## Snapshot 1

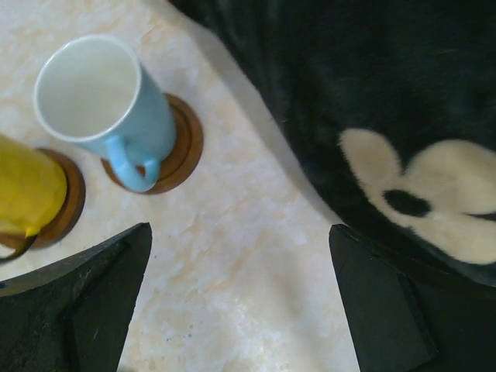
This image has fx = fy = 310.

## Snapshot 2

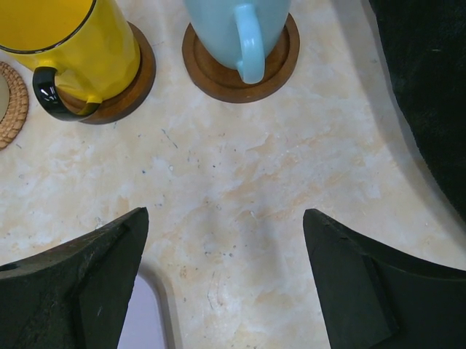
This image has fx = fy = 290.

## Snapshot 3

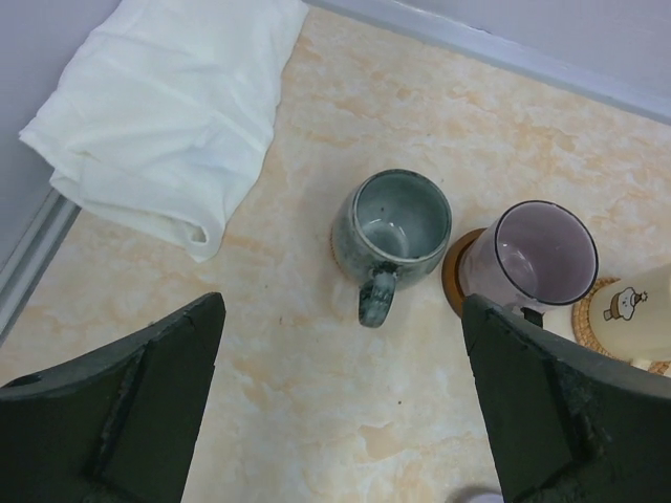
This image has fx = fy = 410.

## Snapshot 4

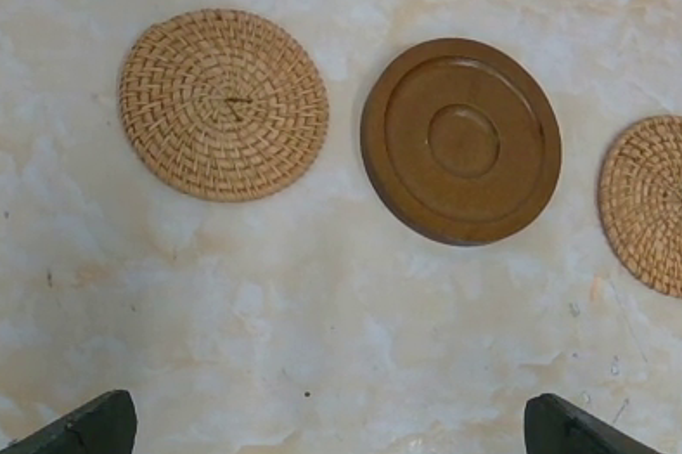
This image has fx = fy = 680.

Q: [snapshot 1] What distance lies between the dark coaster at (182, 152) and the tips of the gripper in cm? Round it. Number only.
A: 17
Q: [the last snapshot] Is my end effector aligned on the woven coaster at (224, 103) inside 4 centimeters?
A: No
